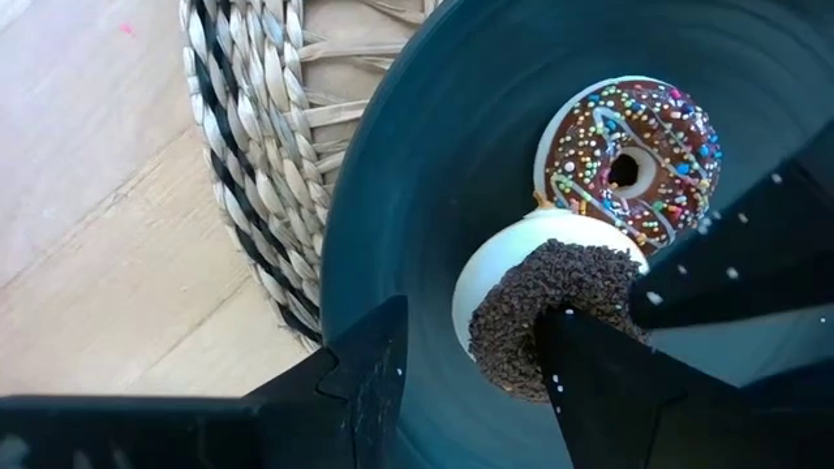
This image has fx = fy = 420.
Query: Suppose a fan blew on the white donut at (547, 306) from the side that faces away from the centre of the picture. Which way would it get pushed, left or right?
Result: Left
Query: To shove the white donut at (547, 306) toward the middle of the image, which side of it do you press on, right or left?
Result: Right
